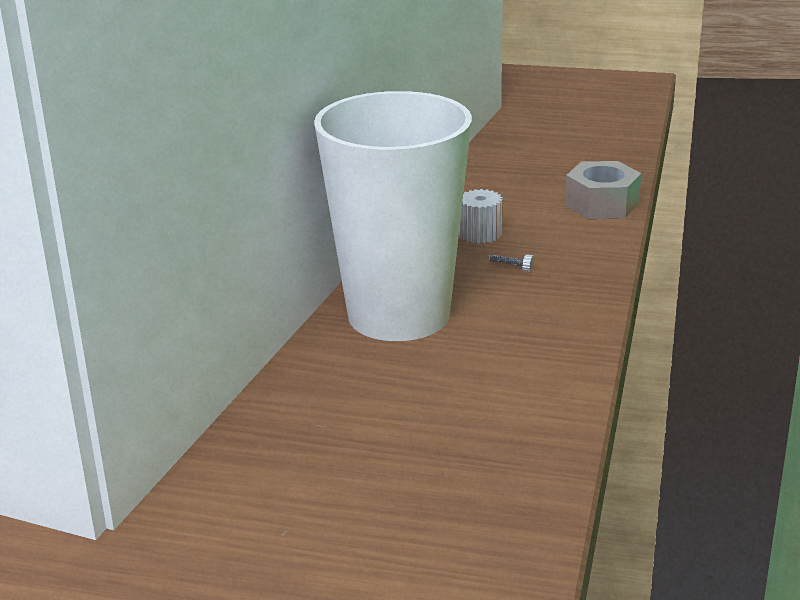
**Question:** From where this photo was taken, how far away is the cup near [395, 206] in centimetres?
**Answer:** The camera is 60.6cm from the cup near [395, 206].

**Question:** Tell me if the gear near [481, 216] is beyond 170cm from the camera. Yes or no?
**Answer:** no

**Question:** Let me check the distance from the gear near [481, 216] to the nut near [603, 189]. (Unit: centimetres)
**Answer:** About 7.7cm.

**Question:** So how far away from us is the bolt near [515, 261] in this picture in centimetres?
**Answer:** Depth: 71.1cm.

**Question:** Calculate the distance from point [507, 489] to the bolt near [515, 261]. (Unit: centimetres)
**Answer:** Roughly 19.5cm.

**Question:** Please tell me the depth of point [441, 240] as seen from the camera. (Unit: centimetres)
**Answer:** 62.7cm or so.

